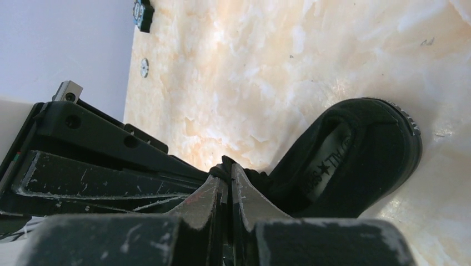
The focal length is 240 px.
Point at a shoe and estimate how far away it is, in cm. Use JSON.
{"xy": [350, 160], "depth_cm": 12.5}
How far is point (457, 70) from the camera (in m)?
0.13
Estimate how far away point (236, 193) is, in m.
0.10
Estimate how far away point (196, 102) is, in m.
0.35
